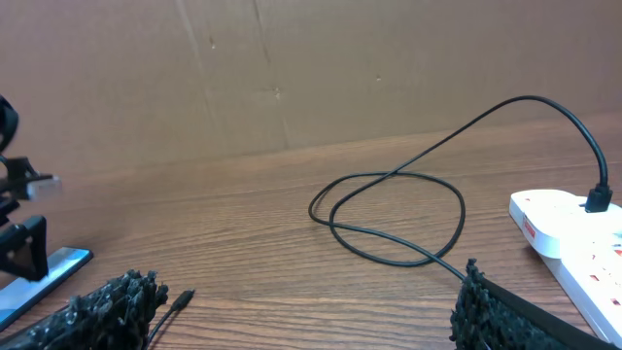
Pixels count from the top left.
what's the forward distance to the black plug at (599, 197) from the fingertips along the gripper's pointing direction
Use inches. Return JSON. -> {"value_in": 6.5}
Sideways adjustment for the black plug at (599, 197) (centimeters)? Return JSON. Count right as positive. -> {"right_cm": 24.7}
